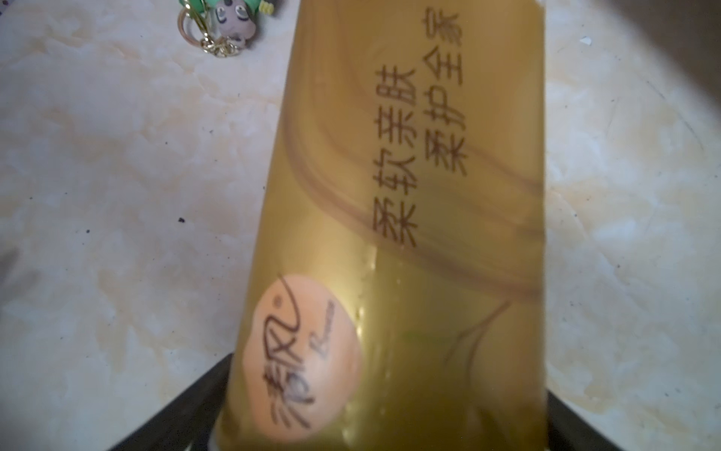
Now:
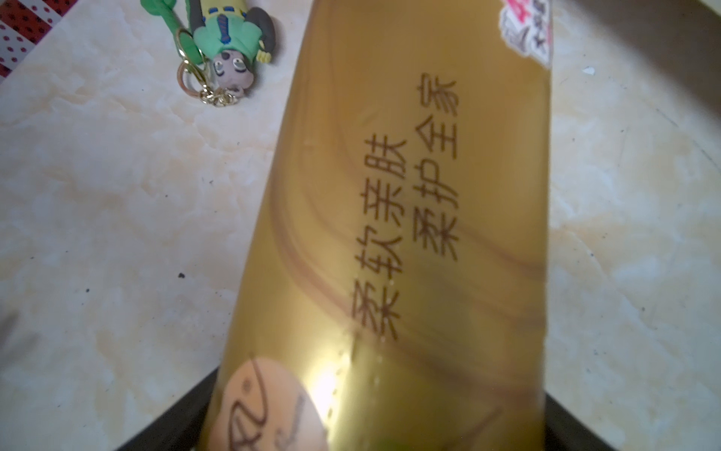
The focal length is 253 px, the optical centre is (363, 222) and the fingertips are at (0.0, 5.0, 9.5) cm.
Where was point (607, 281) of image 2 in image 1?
[587, 240]
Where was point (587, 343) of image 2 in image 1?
[564, 295]
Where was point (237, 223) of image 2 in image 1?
[237, 173]
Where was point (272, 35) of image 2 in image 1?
out of view
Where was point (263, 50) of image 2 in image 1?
[265, 1]
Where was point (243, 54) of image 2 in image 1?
[245, 3]
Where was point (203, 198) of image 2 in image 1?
[203, 147]
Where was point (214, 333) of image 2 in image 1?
[213, 275]
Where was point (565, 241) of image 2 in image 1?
[552, 202]
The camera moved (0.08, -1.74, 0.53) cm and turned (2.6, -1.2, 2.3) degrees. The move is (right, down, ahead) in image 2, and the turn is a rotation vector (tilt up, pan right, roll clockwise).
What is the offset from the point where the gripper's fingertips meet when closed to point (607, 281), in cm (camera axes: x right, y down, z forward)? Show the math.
Match in image 1: (587, 240)
Lens distortion: small
With the camera's turn undone = (587, 240) rotated by (-2.6, 1.2, -2.3) degrees = (598, 243)
Parallax in y = 243 - 281 = -38 px
Pixels from centre = 243 - 222 = 21 px
Depth = (focal length · move down - pixels from centre · move ahead) / parallax = (253 · (-1.74) - 21 · 0.53) / (-38) = (-440.22 - 11.13) / (-38) = -451.35 / (-38) = 11.9 cm
Right of the camera ≈ 11.5 cm
Down from the camera ≈ 2.6 cm
Offset = (right, down, depth) - fingertips = (11.5, 2.6, 11.9) - (0.0, 5.0, 9.5) = (11.5, -2.4, 2.4) cm
Between the fingers? no
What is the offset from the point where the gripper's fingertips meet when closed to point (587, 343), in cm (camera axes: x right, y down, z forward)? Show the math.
Match in image 1: (564, 295)
Lens distortion: small
With the camera's turn undone = (564, 295) rotated by (-2.6, 1.2, -2.3) degrees = (579, 300)
Parallax in y = 300 - 343 = -43 px
Pixels from centre = 300 - 222 = 78 px
Depth = (focal length · move down - pixels from centre · move ahead) / parallax = (253 · (-1.74) - 78 · 0.53) / (-43) = (-440.22 - 41.34) / (-43) = -481.56 / (-43) = 11.2 cm
Right of the camera ≈ 9.9 cm
Down from the camera ≈ 5.0 cm
Offset = (right, down, depth) - fingertips = (9.9, 5.0, 11.2) - (0.0, 5.0, 9.5) = (9.9, 0.0, 1.7) cm
Between the fingers? no
